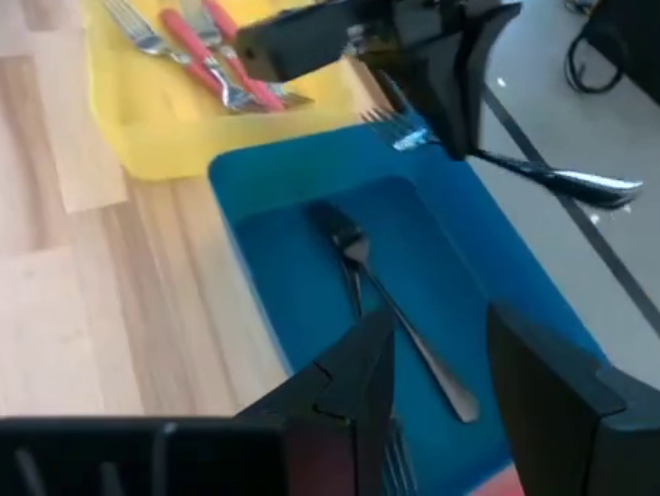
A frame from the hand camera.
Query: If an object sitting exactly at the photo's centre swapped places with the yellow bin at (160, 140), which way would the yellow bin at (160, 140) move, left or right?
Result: right
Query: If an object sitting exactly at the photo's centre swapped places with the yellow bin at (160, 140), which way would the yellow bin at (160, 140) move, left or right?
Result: right
